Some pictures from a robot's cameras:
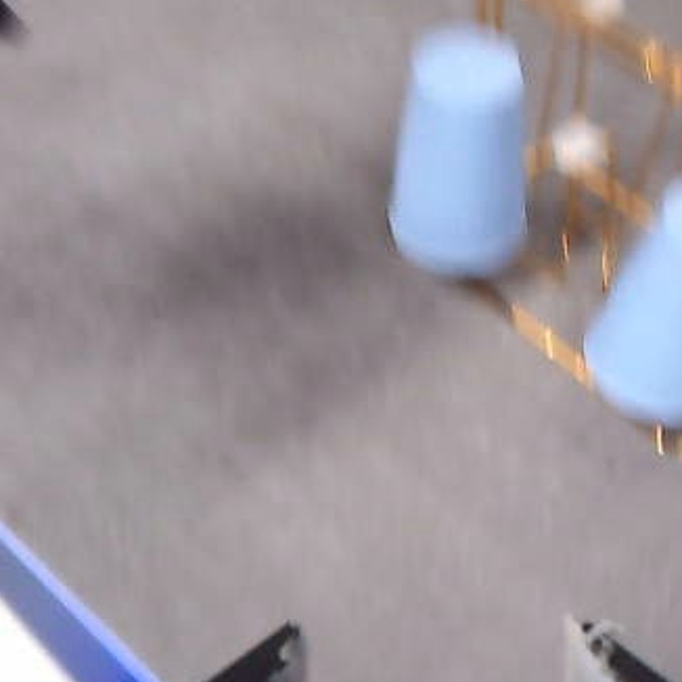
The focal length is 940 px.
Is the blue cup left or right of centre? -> right
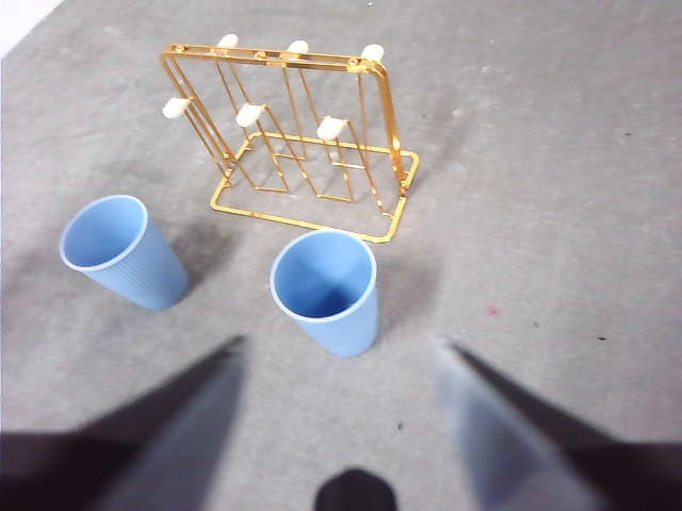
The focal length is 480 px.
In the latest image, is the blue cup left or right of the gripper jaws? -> left
